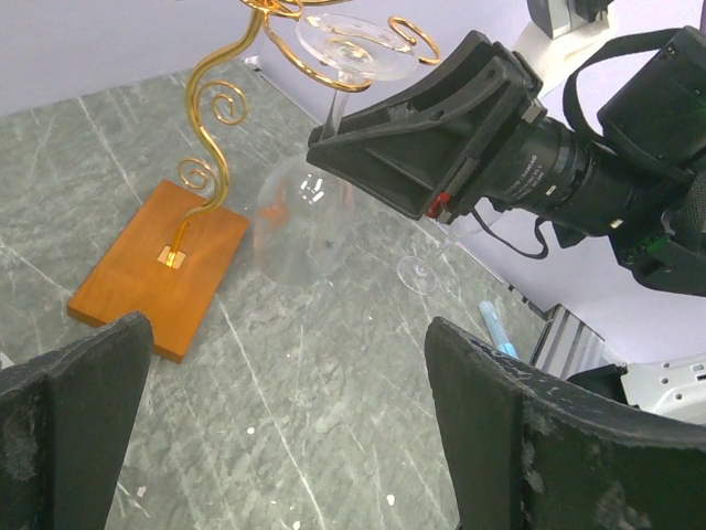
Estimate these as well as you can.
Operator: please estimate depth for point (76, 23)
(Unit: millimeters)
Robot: Roughly 540 millimeters
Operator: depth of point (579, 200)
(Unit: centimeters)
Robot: Roughly 31.0 centimeters
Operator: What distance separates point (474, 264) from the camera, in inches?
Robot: Roughly 31.2 inches
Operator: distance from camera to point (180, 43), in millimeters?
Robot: Roughly 709 millimeters
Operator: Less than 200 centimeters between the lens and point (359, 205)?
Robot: Yes
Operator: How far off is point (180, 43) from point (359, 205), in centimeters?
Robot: Roughly 37.2 centimeters
